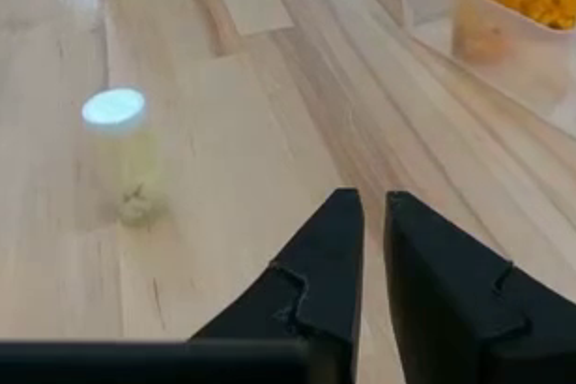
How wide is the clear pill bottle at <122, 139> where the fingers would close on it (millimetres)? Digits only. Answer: 28
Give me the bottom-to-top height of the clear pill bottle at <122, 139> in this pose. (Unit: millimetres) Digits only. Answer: 63
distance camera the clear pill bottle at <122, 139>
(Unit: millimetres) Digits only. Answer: 266
